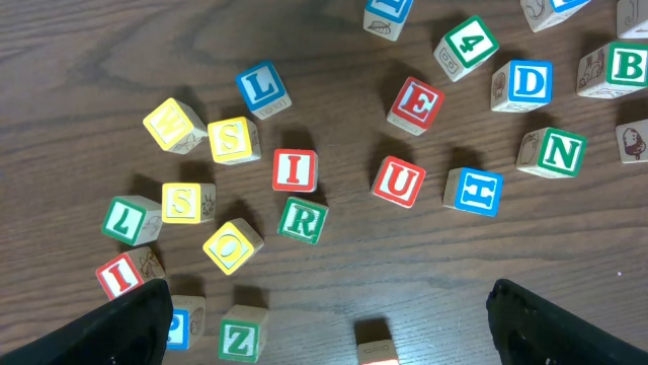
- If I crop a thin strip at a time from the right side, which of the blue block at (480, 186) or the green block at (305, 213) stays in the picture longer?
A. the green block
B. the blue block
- A
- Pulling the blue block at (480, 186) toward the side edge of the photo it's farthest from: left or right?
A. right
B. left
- B
